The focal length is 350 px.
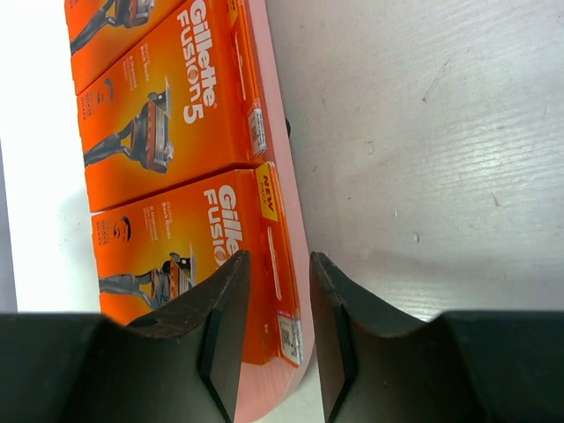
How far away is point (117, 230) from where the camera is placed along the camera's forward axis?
25.2cm

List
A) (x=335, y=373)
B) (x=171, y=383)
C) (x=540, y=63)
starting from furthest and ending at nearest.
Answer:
(x=540, y=63)
(x=335, y=373)
(x=171, y=383)

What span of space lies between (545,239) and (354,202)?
8.7 centimetres

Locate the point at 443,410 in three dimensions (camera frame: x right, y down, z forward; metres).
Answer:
(0.016, 0.020, 0.034)

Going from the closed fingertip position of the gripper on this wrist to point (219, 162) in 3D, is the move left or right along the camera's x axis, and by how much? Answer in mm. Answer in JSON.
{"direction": "left", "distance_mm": 29}

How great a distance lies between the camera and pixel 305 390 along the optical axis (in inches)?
8.65

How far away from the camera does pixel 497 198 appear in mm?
150

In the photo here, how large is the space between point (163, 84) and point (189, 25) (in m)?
0.038

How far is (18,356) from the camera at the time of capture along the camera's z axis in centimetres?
3.1

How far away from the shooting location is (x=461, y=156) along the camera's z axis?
0.518 ft

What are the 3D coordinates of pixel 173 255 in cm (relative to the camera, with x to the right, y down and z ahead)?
(-6.5, 2.7, 21.2)

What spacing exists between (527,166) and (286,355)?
13.4 centimetres

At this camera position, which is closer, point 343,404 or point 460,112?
point 343,404

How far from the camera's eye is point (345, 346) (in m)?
0.067

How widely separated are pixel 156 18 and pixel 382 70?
14.0 cm

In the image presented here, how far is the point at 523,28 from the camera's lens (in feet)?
0.464

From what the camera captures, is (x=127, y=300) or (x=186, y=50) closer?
(x=186, y=50)

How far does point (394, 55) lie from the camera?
0.573 ft

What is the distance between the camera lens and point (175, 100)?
20.4 cm

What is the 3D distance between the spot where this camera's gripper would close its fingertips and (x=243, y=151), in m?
0.058

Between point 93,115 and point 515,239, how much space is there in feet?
0.941

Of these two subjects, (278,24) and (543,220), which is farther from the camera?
(278,24)

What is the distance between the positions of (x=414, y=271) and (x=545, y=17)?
0.120 metres

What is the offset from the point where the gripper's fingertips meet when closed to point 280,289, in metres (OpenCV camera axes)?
(0.003, 0.019, 0.018)

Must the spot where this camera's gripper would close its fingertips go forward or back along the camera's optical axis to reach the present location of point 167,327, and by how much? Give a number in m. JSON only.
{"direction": "back", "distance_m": 0.080}

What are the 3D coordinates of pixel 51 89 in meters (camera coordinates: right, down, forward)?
(-0.299, -0.158, 0.448)

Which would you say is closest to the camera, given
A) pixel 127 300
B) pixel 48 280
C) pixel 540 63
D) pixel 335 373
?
pixel 335 373
